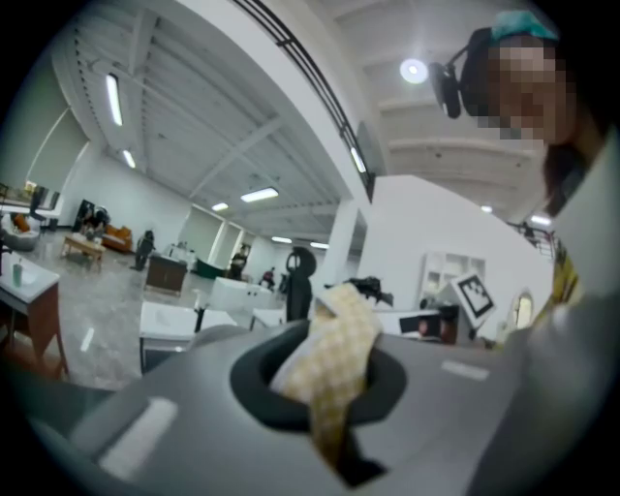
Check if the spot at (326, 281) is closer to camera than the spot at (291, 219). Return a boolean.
true
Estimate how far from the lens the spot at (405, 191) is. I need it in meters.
2.70
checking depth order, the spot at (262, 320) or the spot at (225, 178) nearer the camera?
spot at (262, 320)
